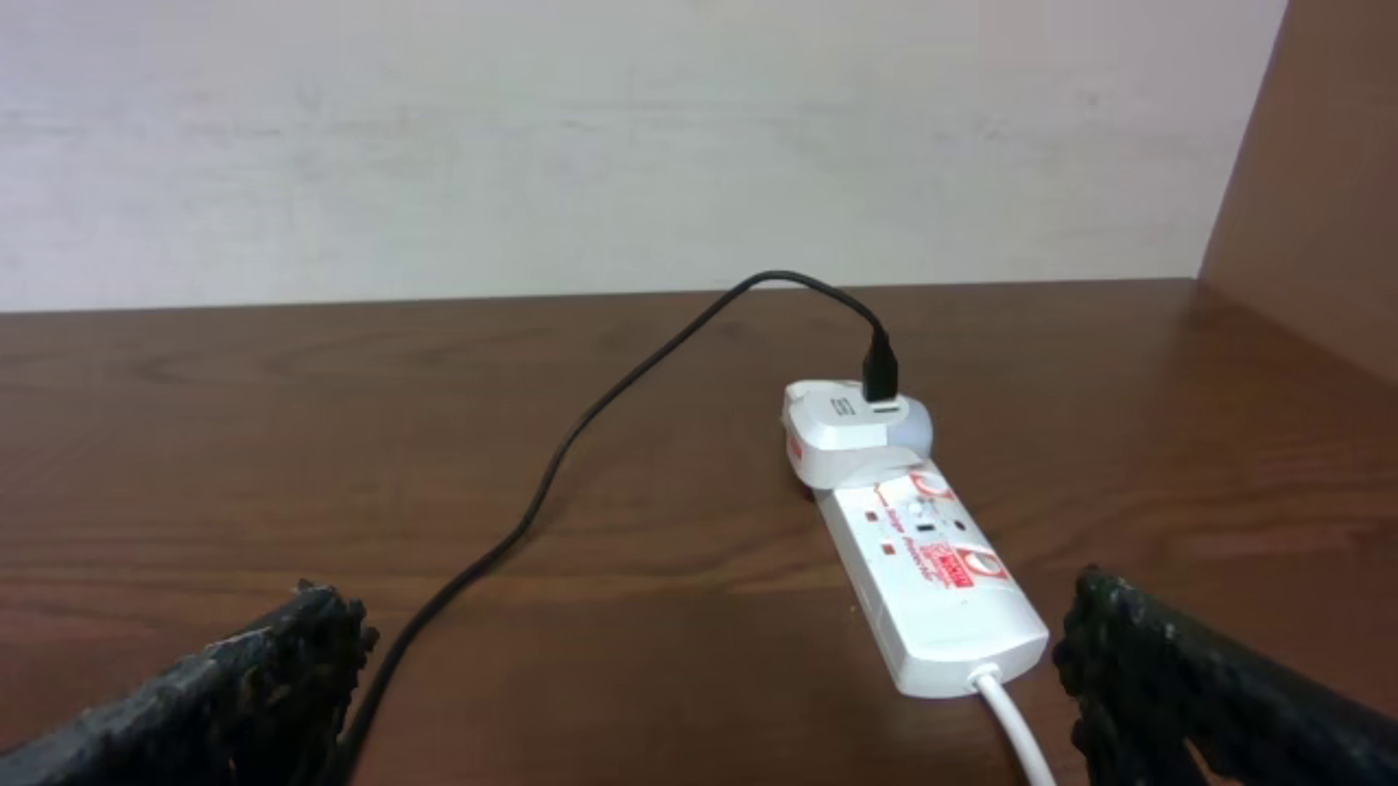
the white adapter located at x=949, y=612 overall length: 154 millimetres
distance camera to the white adapter located at x=949, y=612: 288 millimetres
